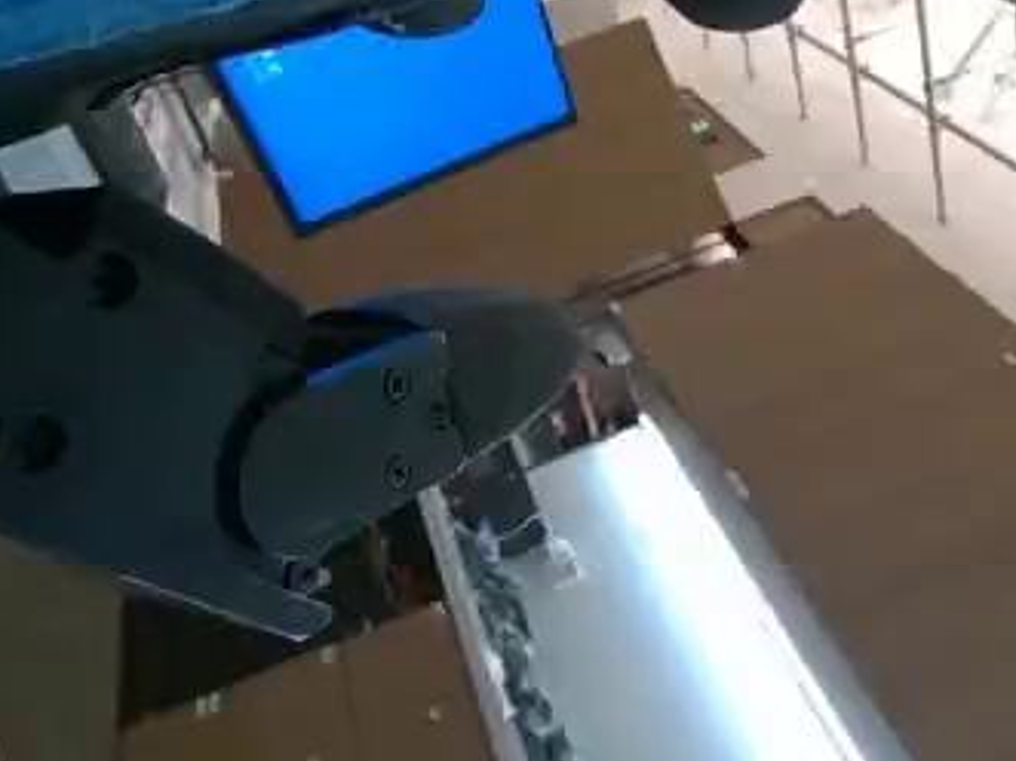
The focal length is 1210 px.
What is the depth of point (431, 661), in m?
2.738
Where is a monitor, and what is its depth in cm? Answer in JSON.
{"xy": [354, 115], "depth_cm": 136.0}
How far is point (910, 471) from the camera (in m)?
2.995
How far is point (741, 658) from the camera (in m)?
2.875
